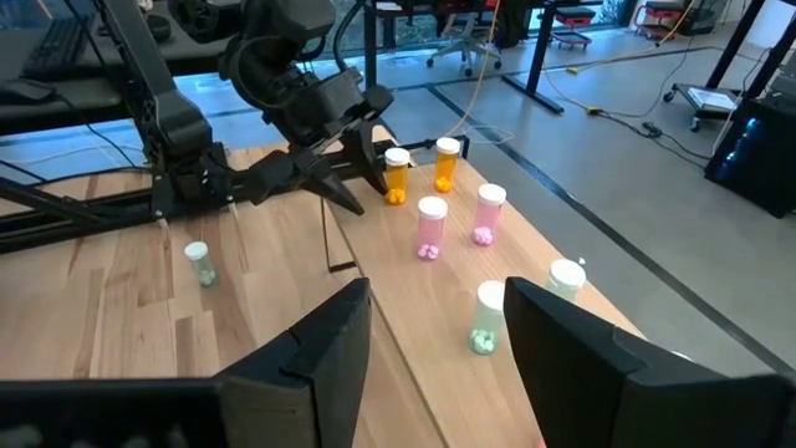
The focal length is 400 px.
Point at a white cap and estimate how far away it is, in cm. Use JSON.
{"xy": [432, 205], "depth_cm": 36.7}
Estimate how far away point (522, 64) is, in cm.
376.4
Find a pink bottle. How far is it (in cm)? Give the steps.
Position in the image: (490, 192)
Endpoints: (484, 246), (493, 184)
Size in pixels = sqrt((493 - 484)**2 + (246 - 184)**2) = 63 px
Physical size ~ 6.6 cm
Distance = focal length * physical size / size in pixels = 400 * 6.6 / 63 = 41.9 cm
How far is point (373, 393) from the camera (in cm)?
44.9
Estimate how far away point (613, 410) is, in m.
0.061
